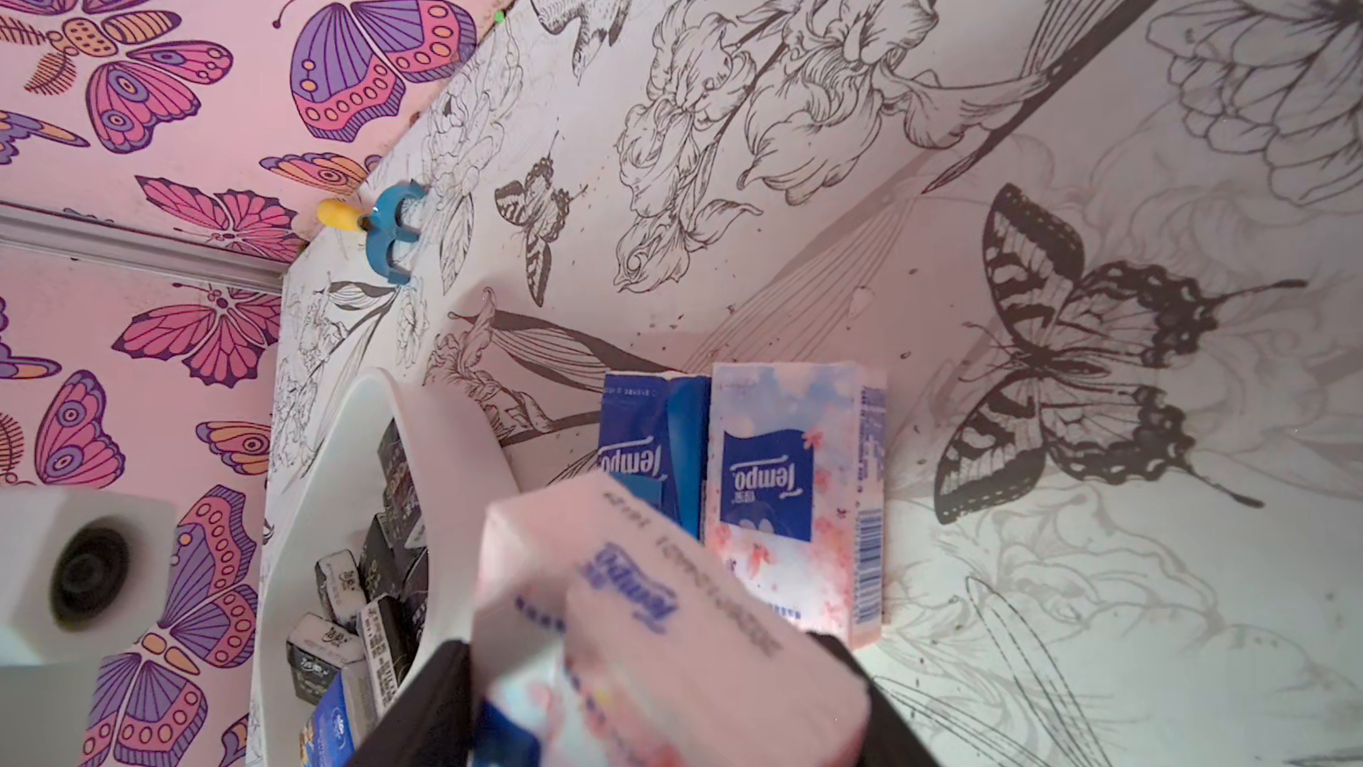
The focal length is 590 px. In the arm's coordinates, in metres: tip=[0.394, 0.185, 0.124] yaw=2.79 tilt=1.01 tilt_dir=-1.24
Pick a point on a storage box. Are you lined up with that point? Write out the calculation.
Storage box: pixel (363, 438)
Spot straight below the gripper: (640, 672)
Offset right in the picture ~ -0.317 m
Offset up in the picture ~ 0.060 m
Picture right, in the arm's axes = (cos(yaw), sin(yaw)) = (cos(2.79), sin(2.79)) = (-0.939, 0.344)
Picture up, in the arm's axes = (-sin(yaw), cos(yaw)) = (-0.344, -0.939)
Move = offset right * picture right + offset up * picture up = -0.317 * (-0.939, 0.344) + 0.060 * (-0.344, -0.939) = (0.277, -0.165) m
New position = tip + move = (0.394, 0.185) + (0.277, -0.165) = (0.671, 0.020) m
Distance to move = sqrt(0.277**2 + (-0.165)**2) = 0.322 m
Lined up (within 0.02 m)? 0.322 >= 0.02, so no
